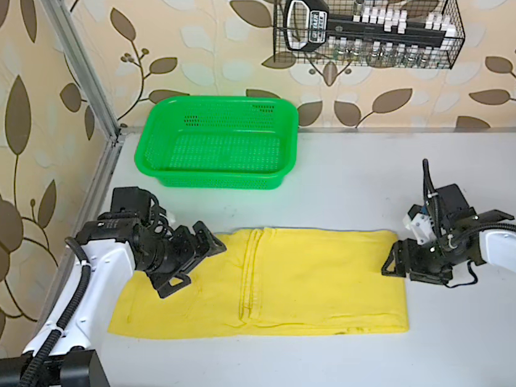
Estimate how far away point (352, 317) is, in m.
0.889
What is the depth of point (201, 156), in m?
1.173
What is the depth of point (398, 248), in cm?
84.5
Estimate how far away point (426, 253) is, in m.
0.809
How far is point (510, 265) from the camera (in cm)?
64.1
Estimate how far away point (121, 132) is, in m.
1.265
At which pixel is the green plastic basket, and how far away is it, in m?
(188, 141), 1.205 m
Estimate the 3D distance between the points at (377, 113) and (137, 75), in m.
0.628
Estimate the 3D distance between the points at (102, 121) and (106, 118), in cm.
1.4
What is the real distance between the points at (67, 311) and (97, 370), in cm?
7.5
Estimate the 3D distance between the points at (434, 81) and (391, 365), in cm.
68.1
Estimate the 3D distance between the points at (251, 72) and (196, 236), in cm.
50.4
